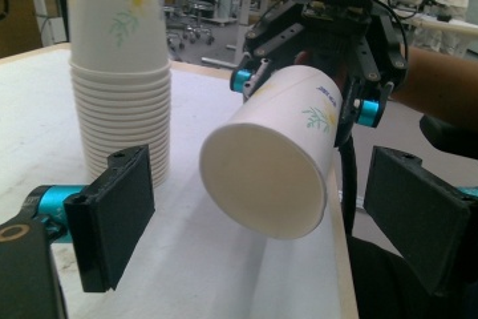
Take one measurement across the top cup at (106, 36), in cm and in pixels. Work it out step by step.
Real size ≈ 6.0 cm
Edge pixels: (71, 36), (165, 36)
Size in the image = 165 - 71 = 94 px
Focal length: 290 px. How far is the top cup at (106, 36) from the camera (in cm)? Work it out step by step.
Depth = focal length · real size / size in the image = 290 · 6.0 / 94 = 18.5 cm
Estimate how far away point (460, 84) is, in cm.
30.1
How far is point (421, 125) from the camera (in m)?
0.396
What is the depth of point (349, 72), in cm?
19.6
